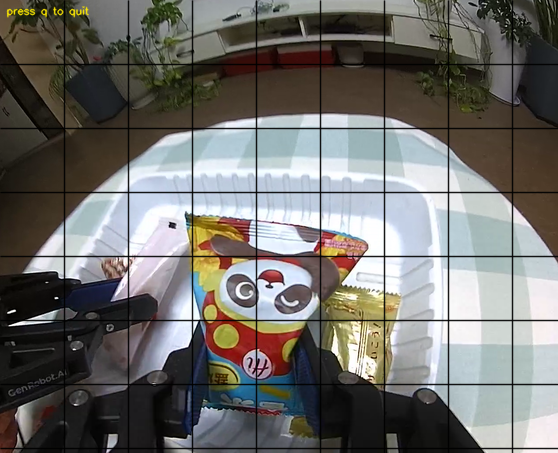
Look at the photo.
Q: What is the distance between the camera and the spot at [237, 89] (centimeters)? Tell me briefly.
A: The spot at [237, 89] is at a depth of 146.2 centimetres.
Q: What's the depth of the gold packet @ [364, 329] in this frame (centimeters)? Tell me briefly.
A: The depth of the gold packet @ [364, 329] is 13.3 centimetres.
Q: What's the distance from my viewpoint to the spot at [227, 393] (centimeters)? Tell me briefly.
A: The z-distance from the camera to the spot at [227, 393] is 9.2 centimetres.
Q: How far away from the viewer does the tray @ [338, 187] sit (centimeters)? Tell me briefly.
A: The tray @ [338, 187] sits 19.4 centimetres from the camera.
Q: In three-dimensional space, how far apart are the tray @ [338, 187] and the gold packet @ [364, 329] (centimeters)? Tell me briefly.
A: Going straight from the tray @ [338, 187] to the gold packet @ [364, 329] covers 10.3 centimetres.
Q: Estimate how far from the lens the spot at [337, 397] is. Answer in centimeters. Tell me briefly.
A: The range from the camera to the spot at [337, 397] is 6.8 centimetres.
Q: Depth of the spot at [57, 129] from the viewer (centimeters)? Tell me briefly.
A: The camera sees the spot at [57, 129] at a depth of 198.9 centimetres.
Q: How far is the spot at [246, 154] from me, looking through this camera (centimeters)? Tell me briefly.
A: Looking through the camera, the spot at [246, 154] is about 27.7 centimetres away.
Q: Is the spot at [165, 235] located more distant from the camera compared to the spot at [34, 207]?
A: no
